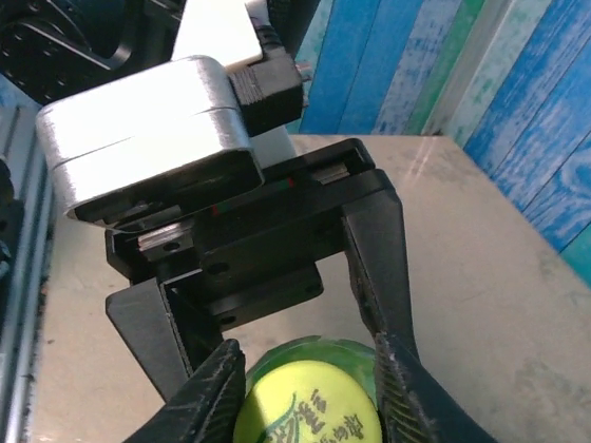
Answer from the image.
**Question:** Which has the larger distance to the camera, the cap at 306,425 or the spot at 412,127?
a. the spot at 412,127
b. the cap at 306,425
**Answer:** a. the spot at 412,127

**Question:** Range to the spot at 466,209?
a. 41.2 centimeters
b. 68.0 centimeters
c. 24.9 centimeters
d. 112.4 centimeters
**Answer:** b. 68.0 centimeters

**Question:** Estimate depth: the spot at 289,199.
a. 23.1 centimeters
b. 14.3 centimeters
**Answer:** b. 14.3 centimeters

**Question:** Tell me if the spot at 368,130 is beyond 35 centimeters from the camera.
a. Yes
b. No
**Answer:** a. Yes

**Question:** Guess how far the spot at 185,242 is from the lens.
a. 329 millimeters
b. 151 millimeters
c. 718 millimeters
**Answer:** b. 151 millimeters

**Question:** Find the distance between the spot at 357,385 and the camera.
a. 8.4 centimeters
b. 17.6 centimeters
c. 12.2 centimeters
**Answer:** a. 8.4 centimeters

